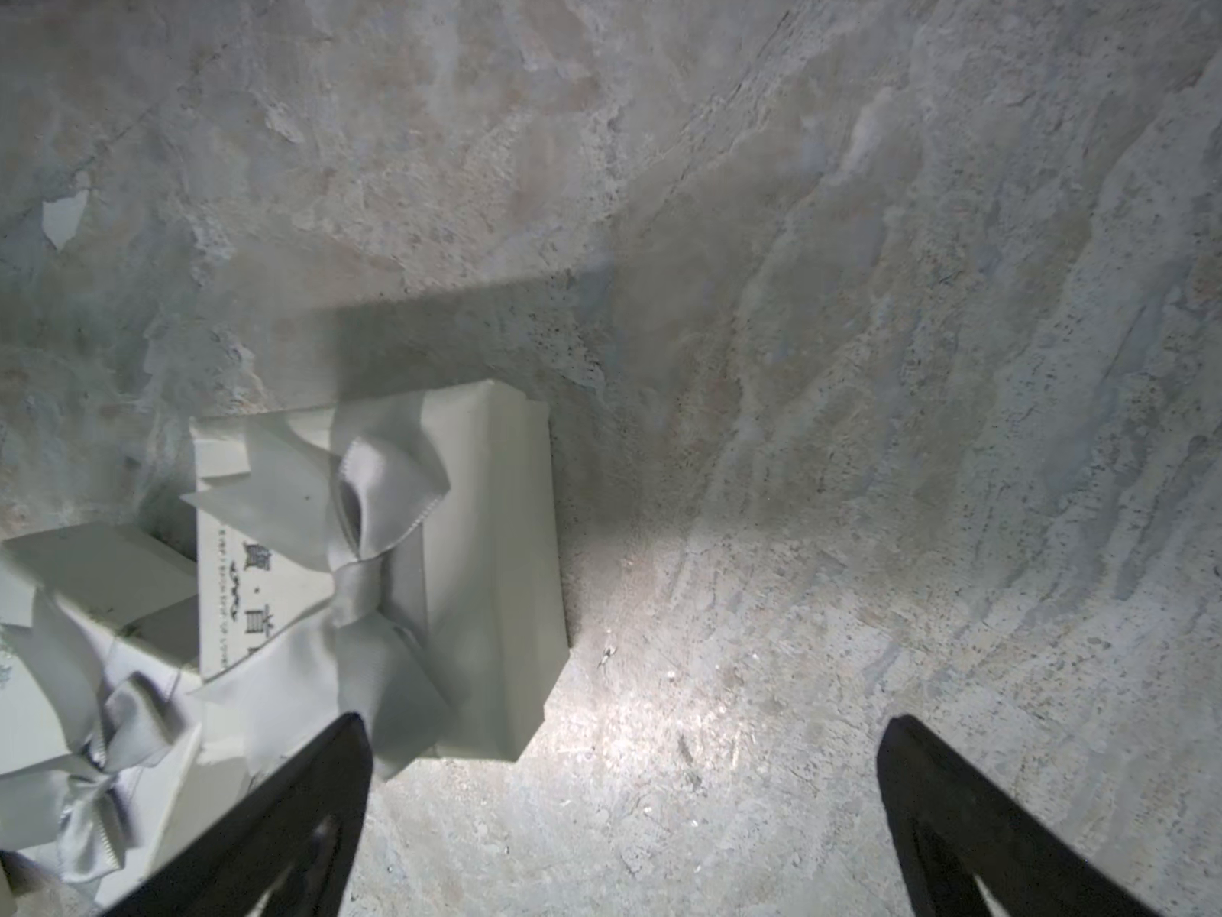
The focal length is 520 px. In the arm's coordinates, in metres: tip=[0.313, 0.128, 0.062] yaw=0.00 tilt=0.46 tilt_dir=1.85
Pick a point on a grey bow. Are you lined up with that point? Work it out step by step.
Grey bow: at (52, 800)
Where the gripper would land: (647, 630)
Gap right in the image: about -0.155 m
Gap up in the image: about -0.037 m
Image right, in the arm's axes = (cos(yaw), sin(yaw)) = (cos(0.00), sin(0.00)) = (1.000, 0.000)
Image up, in the arm's axes = (-sin(yaw), cos(yaw)) = (0.000, 1.000)
Move = gap right * image right + gap up * image up = -0.155 * (1.000, 0.000) + (-0.037) * (0.000, 1.000) = (-0.155, -0.037) m
New position = tip + move = (0.313, 0.128) + (-0.155, -0.037) = (0.158, 0.091) m
Length of the move = sqrt((-0.155)^2 + (-0.037)^2) = 0.159 m
Lined up (within 0.02 m)? 0.159 >= 0.02, so no
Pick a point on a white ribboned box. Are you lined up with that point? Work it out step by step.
White ribboned box: at (495, 647)
Where the gripper would land: (647, 630)
Gap right in the image: about -0.029 m
Gap up in the image: about 0.011 m (measured in the arm's xy plane; from this camera angle, the point appears below the landing spot)
Image right, in the arm's axes = (cos(yaw), sin(yaw)) = (cos(0.00), sin(0.00)) = (1.000, 0.000)
Image up, in the arm's axes = (-sin(yaw), cos(yaw)) = (0.000, 1.000)
Move = gap right * image right + gap up * image up = -0.029 * (1.000, 0.000) + 0.011 * (0.000, 1.000) = (-0.029, 0.011) m
New position = tip + move = (0.313, 0.128) + (-0.029, 0.011) = (0.284, 0.139) m
Length of the move = sqrt((-0.029)^2 + 0.011^2) = 0.031 m
Lined up (within 0.02 m)? 0.031 >= 0.02, so no
